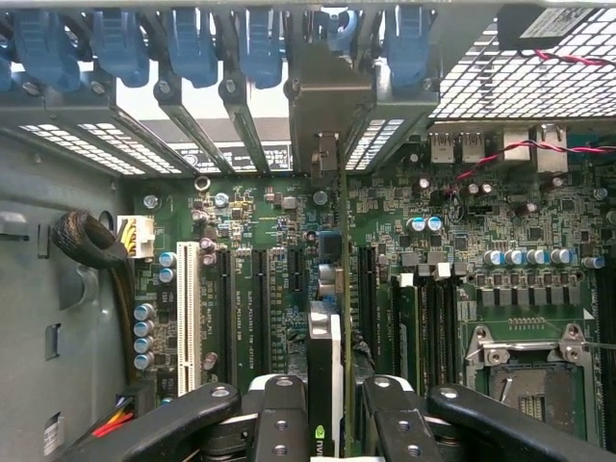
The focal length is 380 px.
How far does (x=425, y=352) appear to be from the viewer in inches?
8.63

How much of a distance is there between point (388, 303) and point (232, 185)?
11.5 cm

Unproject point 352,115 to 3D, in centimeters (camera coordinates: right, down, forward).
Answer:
(1.5, -4.0, 12.7)

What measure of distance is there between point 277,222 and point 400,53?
0.13 m

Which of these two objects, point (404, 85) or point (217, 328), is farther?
point (217, 328)

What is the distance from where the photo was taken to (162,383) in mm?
215

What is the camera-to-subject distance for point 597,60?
12.3 centimetres

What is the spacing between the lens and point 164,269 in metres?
0.21

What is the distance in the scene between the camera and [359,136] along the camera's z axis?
14.7 centimetres

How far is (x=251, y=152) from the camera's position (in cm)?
17.8

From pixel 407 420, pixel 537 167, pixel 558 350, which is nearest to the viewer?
pixel 407 420

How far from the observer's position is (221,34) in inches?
4.25

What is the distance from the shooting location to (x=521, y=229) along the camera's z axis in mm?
226

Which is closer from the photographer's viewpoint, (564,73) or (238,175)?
(564,73)

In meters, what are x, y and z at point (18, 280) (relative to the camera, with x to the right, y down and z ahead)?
(-0.109, 0.017, 0.142)

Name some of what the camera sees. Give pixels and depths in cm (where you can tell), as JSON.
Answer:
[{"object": "gpu", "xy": [325, 380]}, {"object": "motherboard", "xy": [481, 220], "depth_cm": 22.6}]

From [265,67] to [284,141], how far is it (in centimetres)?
12.0

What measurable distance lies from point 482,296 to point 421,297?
0.04 metres
